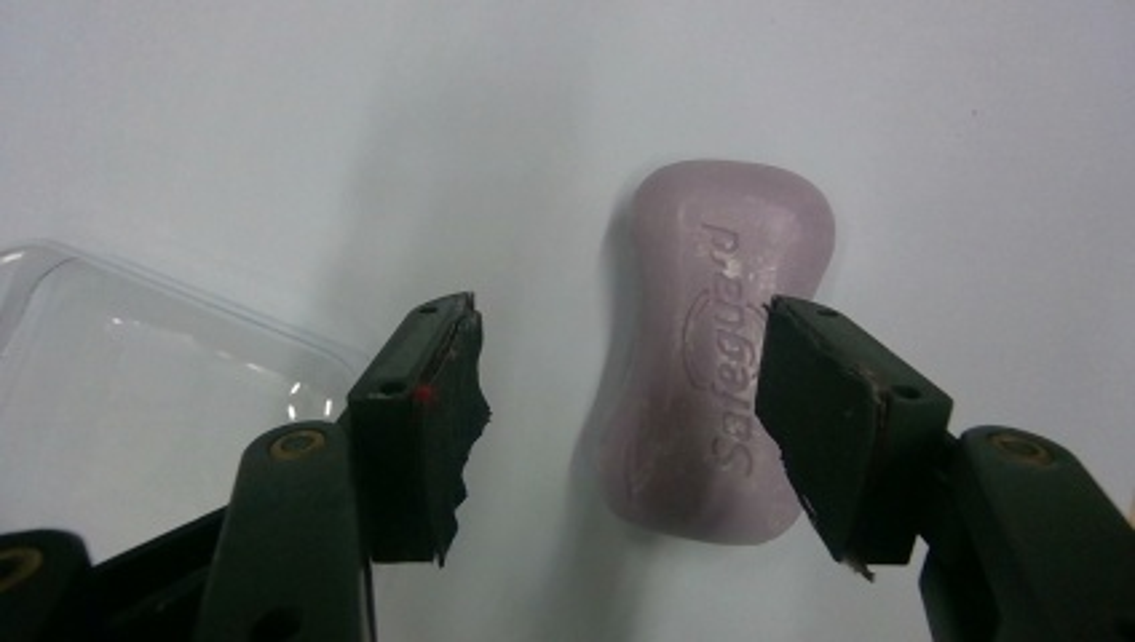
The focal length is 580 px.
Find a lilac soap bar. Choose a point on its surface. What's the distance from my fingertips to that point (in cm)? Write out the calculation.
Where the fingertips would meet: at (619, 331), depth ≈ 11.2 cm
Lilac soap bar: at (708, 362), depth ≈ 13.1 cm
Forward = object depth - fingertip depth = 13.1 - 11.2 = 1.9 cm
Right of the fingertips ≈ 2.2 cm
Down from the fingertips ≈ 0.7 cm
Distance = √(forward² + right² + down²) = √(1.9² + 2.2² + 0.7²) = 3.0 cm
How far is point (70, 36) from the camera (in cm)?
19.2
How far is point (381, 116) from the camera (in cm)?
17.8
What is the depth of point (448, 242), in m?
0.172
